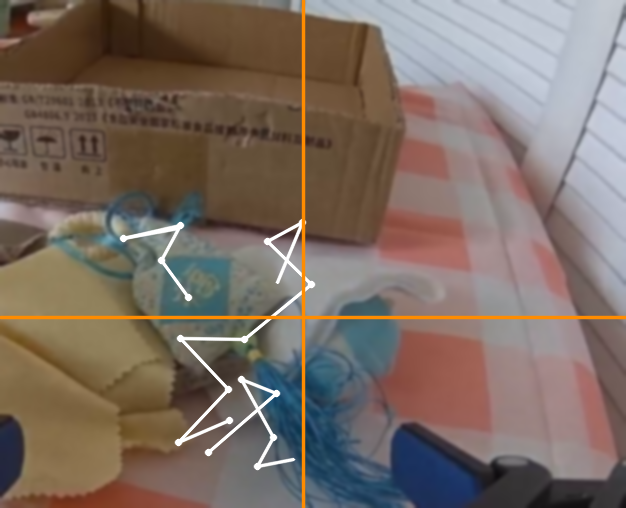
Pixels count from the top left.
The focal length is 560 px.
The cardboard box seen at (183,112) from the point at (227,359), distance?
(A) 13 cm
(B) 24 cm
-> A
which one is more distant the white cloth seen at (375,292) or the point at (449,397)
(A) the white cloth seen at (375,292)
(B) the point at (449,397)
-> B
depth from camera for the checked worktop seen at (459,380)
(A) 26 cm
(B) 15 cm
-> A
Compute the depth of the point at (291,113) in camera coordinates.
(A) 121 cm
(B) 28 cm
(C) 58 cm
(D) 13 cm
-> B
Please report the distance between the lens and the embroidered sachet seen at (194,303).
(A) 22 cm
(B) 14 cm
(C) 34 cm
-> A
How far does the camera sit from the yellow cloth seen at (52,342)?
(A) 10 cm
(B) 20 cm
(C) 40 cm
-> B
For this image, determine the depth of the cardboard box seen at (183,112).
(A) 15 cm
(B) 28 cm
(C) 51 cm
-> B
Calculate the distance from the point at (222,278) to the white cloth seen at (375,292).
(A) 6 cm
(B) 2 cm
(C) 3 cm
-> A
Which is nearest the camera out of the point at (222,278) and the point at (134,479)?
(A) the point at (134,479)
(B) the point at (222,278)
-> A
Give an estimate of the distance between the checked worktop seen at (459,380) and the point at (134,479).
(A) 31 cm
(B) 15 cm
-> B
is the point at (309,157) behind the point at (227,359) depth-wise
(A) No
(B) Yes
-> B
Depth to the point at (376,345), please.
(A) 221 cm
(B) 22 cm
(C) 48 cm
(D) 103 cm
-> B
